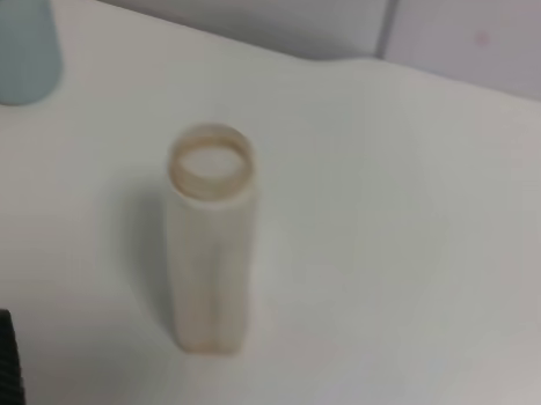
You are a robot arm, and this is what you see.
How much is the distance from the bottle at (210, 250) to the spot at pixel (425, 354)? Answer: 166 mm
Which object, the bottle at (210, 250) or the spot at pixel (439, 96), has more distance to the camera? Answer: The spot at pixel (439, 96)
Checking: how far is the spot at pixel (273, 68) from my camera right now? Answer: 550 mm
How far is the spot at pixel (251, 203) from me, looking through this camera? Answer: 300 mm
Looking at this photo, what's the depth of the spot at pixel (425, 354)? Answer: 407 mm
